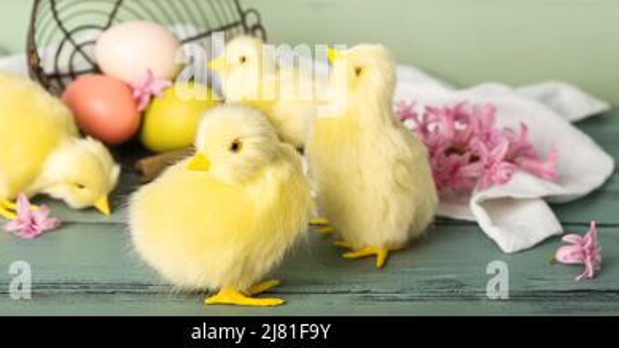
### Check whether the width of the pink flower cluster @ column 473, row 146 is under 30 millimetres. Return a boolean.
false

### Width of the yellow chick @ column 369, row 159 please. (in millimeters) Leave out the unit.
65

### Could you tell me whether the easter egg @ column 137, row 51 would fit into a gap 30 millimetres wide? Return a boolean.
false

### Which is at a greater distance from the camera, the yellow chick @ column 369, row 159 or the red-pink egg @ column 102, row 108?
red-pink egg

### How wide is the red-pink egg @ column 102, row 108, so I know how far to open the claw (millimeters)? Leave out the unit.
40

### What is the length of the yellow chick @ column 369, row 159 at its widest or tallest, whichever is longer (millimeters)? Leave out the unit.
120

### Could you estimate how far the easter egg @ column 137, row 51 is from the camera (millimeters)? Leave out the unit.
1095

